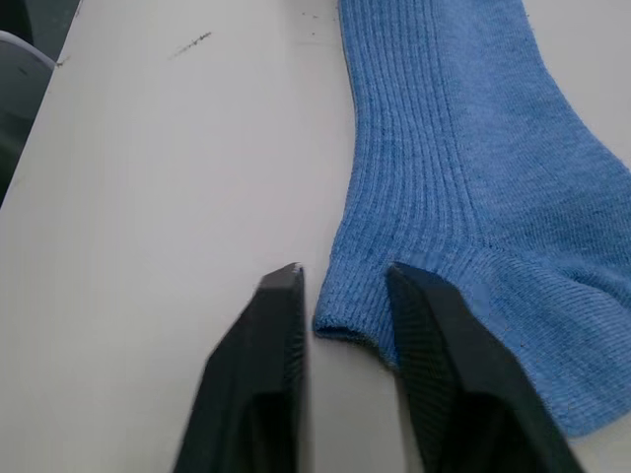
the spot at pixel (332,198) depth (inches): 4.2
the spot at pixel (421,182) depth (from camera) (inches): 4.3
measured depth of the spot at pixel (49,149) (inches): 4.3
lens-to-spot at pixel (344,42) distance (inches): 5.2
